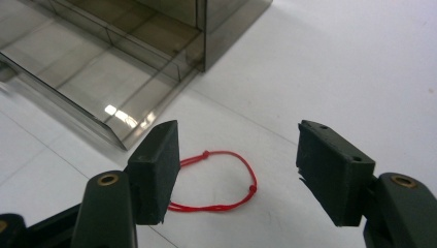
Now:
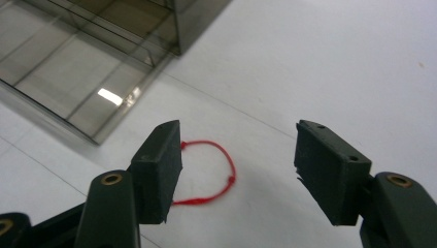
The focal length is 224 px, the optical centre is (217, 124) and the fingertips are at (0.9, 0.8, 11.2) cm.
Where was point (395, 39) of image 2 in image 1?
[403, 66]
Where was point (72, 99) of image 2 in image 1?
[104, 107]
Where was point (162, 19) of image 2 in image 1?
[191, 38]
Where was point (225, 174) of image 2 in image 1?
[246, 184]
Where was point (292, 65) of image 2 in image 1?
[308, 86]
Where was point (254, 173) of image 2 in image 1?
[274, 183]
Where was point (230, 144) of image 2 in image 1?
[251, 155]
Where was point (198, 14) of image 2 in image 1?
[222, 36]
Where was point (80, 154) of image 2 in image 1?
[108, 158]
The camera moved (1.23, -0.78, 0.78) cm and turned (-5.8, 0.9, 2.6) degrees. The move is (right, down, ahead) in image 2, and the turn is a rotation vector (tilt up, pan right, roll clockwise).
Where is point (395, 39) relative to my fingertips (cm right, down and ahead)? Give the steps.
Same point in image 1: (403, 66)
Lens distortion: small
Corrected for the turn = (403, 66) rotated by (5.8, -0.9, -2.6) degrees = (400, 33)
Parallax in y = 33 - 39 = -6 px, too small to triangulate
Depth by eye ≈ 19.1 cm
Right of the camera = (x - centre x) * depth / focal length = (395 - 217) * 19.1 / 224 = 15.2 cm
Down from the camera = (y - centre y) * depth / focal length = (39 - 124) * 19.1 / 224 = -7.2 cm
From the fingertips = (right, down, depth) - fingertips = (15.2, -7.2, 19.1) - (0.9, 0.8, 11.2) = (14.3, -8.0, 7.9) cm
Is that point where the fingertips would close? no
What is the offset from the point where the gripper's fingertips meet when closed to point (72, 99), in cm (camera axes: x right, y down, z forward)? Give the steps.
Same point in image 1: (104, 107)
Lens distortion: small
Corrected for the turn = (104, 107) rotated by (5.8, -0.9, -2.6) degrees = (97, 89)
Parallax in x = 97 - 72 = 25 px
Pixels from centre = 97 - 217 = -120 px
Depth = (focal length * move right - pixels from centre * move ahead) / parallax = (224 * 1.23 - (-120) * 0.78) / 25 = (275.52 - (-93.6)) / 25 = 369.12 / 25 = 14.8 cm
Right of the camera = (x - centre x) * depth / focal length = (72 - 217) * 14.8 / 224 = -9.6 cm
Down from the camera = (y - centre y) * depth / focal length = (99 - 124) * 14.8 / 224 = -1.7 cm
From the fingertips = (right, down, depth) - fingertips = (-9.6, -1.7, 14.8) - (0.9, 0.8, 11.2) = (-10.5, -2.5, 3.6) cm
Is that point where the fingertips would close? no
